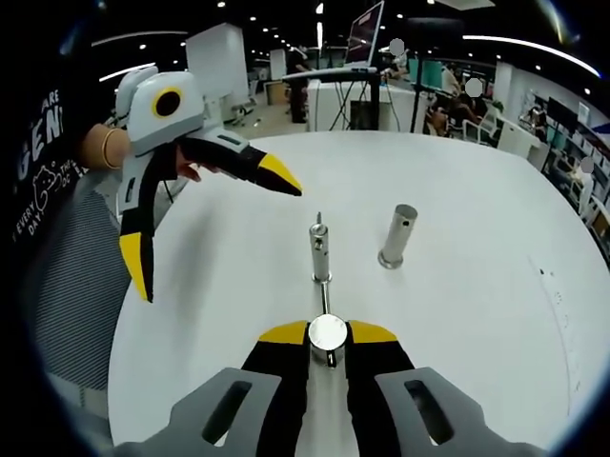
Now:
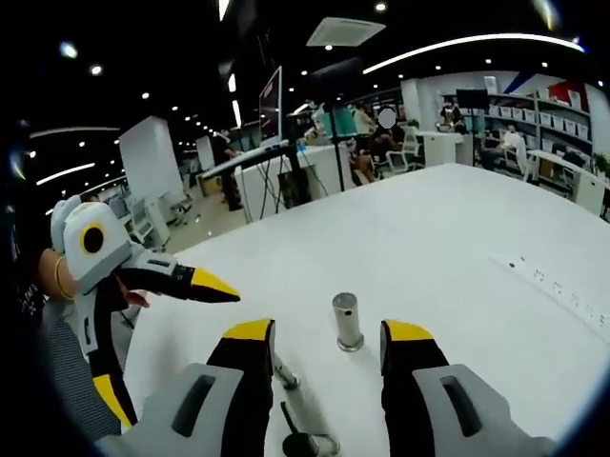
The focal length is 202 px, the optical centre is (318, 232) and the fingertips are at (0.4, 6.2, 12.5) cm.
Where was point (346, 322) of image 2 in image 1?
[398, 234]
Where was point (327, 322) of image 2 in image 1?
[373, 235]
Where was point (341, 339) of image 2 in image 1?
[383, 253]
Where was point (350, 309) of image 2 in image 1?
[409, 221]
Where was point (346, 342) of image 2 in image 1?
[387, 257]
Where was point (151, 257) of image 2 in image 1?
[222, 133]
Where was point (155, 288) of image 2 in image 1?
[216, 164]
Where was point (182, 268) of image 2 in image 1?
[253, 150]
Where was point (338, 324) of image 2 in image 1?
[390, 233]
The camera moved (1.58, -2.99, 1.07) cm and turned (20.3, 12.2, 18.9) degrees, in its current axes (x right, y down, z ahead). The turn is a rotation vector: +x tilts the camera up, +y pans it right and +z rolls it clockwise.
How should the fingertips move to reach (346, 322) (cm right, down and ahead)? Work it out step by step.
In image 1: (398, 234)
Lens distortion: too large to triangulate
Depth ≈ 14.9 cm
Right of the camera ≈ 2.3 cm
Down from the camera ≈ 7.2 cm
Offset = (right, down, depth) − fingertips = (2.3, 7.2, 14.9) − (0.4, 6.2, 12.5) = (1.9, 1.0, 2.4) cm
Between the fingers? no
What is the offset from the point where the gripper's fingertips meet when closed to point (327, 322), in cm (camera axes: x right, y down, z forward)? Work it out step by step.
In image 1: (373, 235)
Lens distortion: too large to triangulate
Depth ≈ 20.6 cm
Right of the camera ≈ 1.0 cm
Down from the camera ≈ 9.9 cm
Offset = (right, down, depth) − fingertips = (1.0, 9.9, 20.6) − (0.4, 6.2, 12.5) = (0.6, 3.7, 8.1) cm
Between the fingers? no
